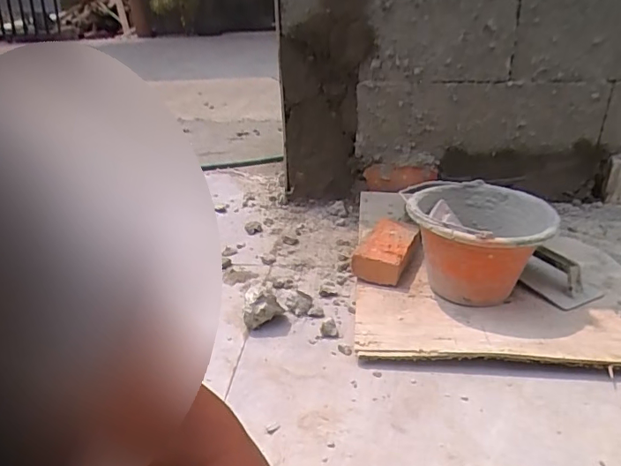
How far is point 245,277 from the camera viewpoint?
1023mm

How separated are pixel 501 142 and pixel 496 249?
54.9 centimetres

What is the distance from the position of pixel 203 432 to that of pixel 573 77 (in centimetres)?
126.2

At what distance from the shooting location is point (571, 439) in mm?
651

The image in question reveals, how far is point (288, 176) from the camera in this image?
1.341 meters

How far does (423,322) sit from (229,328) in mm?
342

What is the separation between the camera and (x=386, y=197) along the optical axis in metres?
1.256

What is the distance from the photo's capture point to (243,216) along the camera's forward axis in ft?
4.174

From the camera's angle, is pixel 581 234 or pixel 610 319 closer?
pixel 610 319

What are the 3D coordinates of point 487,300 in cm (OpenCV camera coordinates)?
(31.5, 12.0, 88.0)

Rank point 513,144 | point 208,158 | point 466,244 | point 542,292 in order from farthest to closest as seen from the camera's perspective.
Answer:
point 208,158 > point 513,144 > point 542,292 > point 466,244

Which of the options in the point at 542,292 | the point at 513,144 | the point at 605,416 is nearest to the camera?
the point at 605,416

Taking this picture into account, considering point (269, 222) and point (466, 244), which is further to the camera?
point (269, 222)

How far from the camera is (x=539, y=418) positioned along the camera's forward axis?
68.1 cm

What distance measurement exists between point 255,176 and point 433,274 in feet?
2.535

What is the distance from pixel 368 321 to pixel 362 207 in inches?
17.72

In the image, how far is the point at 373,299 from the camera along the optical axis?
3.038 ft

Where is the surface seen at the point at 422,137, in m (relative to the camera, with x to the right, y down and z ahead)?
(0.280, -0.238, 1.229)

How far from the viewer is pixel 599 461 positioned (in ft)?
2.037

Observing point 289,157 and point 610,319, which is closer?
point 610,319

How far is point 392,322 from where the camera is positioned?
2.797 ft

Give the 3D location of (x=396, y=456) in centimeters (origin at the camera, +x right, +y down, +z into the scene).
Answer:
(11.1, 28.9, 63.8)

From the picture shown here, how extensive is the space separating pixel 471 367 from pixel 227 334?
41.0 centimetres
